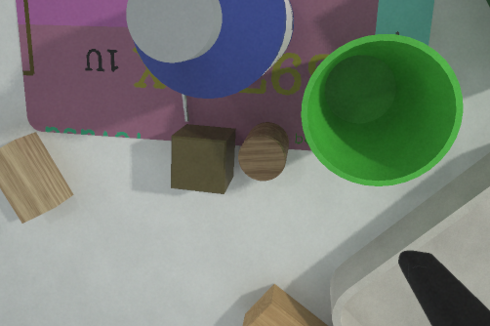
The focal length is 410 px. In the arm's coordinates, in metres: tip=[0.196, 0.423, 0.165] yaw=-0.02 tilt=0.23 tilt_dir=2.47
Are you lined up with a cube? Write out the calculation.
Cube: pixel (202, 158)
Spot straight below the gripper: (275, 94)
Error right in the image ≈ -0.044 m
Error up in the image ≈ -0.038 m
Image right, in the arm's axes = (cos(yaw), sin(yaw)) = (cos(-0.02), sin(-0.02)) = (1.000, -0.020)
Image up, in the arm's axes = (-sin(yaw), cos(yaw)) = (0.020, 1.000)
Move = error right × image right + error up × image up = -0.044 × (1.000, -0.020) + (-0.038) × (0.020, 1.000) = (-0.045, -0.037) m
New position = tip + move = (0.196, 0.423) + (-0.045, -0.037) = (0.151, 0.386) m
Length of the move = √((-0.045)² + (-0.037)²) = 0.058 m
Lined up (within 0.02 m)? 0.058 ≥ 0.02, so no
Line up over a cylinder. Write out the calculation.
Cylinder: pixel (264, 151)
Spot straight below the gripper: (275, 94)
Error right in the image ≈ -0.003 m
Error up in the image ≈ -0.031 m
Image right, in the arm's axes = (cos(yaw), sin(yaw)) = (cos(-0.02), sin(-0.02)) = (1.000, -0.020)
Image up, in the arm's axes = (-sin(yaw), cos(yaw)) = (0.020, 1.000)
Move = error right × image right + error up × image up = -0.003 × (1.000, -0.020) + (-0.031) × (0.020, 1.000) = (-0.004, -0.031) m
New position = tip + move = (0.196, 0.423) + (-0.004, -0.031) = (0.192, 0.392) m
Length of the move = √((-0.004)² + (-0.031)²) = 0.031 m
Lined up to begin with (within 0.02 m)? 0.031 ≥ 0.02, so no
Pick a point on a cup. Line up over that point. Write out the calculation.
Cup: pixel (382, 109)
Spot straight below the gripper: (275, 94)
Error right in the image ≈ 0.072 m
Error up in the image ≈ -0.009 m
Image right, in the arm's axes = (cos(yaw), sin(yaw)) = (cos(-0.02), sin(-0.02)) = (1.000, -0.020)
Image up, in the arm's axes = (-sin(yaw), cos(yaw)) = (0.020, 1.000)
Move = error right × image right + error up × image up = 0.072 × (1.000, -0.020) + (-0.009) × (0.020, 1.000) = (0.072, -0.010) m
New position = tip + move = (0.196, 0.423) + (0.072, -0.010) = (0.268, 0.413) m
Length of the move = √(0.072² + (-0.010)²) = 0.073 m
Lined up to begin with (within 0.02 m)? 0.073 ≥ 0.02, so no
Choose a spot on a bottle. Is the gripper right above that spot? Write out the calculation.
Bottle: pixel (193, 16)
Spot straight below the gripper: (275, 94)
Error right in the image ≈ -0.015 m
Error up in the image ≈ 0.049 m
Image right, in the arm's axes = (cos(yaw), sin(yaw)) = (cos(-0.02), sin(-0.02)) = (1.000, -0.020)
Image up, in the arm's axes = (-sin(yaw), cos(yaw)) = (0.020, 1.000)
Move = error right × image right + error up × image up = -0.015 × (1.000, -0.020) + 0.049 × (0.020, 1.000) = (-0.014, 0.049) m
New position = tip + move = (0.196, 0.423) + (-0.014, 0.049) = (0.182, 0.472) m
Length of the move = √((-0.014)² + 0.049²) = 0.051 m
Lined up (within 0.02 m)? 0.051 ≥ 0.02, so no
